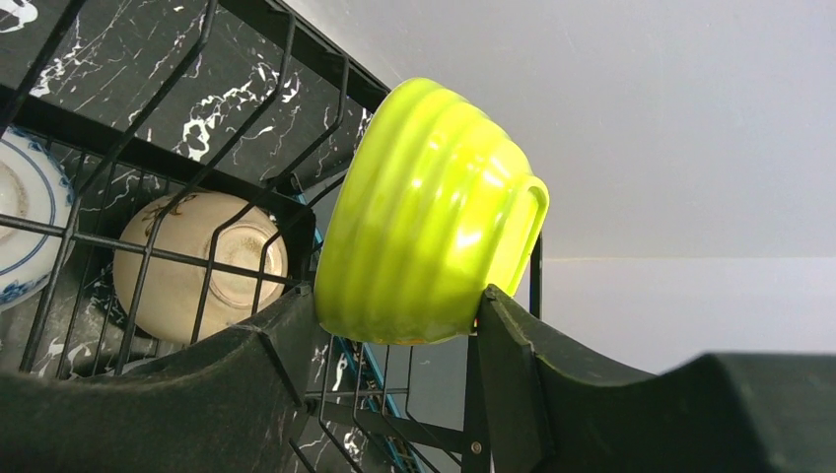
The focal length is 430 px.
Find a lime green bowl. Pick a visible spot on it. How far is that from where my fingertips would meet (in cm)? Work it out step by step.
Where the fingertips would meet: pixel (396, 291), depth ≈ 14.9 cm
Lime green bowl: pixel (440, 211), depth ≈ 12.5 cm
Ahead = object depth − fingertip depth = 12.5 − 14.9 = -2.4 cm
Right of the fingertips ≈ 1.4 cm
Down from the fingertips ≈ -2.6 cm
Total distance = √(ahead² + right² + down²) = √((-2.4)² + 1.4² + (-2.6)²) = 3.8 cm
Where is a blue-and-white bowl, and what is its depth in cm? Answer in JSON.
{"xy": [35, 189], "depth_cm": 21.5}
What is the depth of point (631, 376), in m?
0.066
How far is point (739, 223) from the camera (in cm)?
59.7
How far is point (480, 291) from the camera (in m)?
0.135
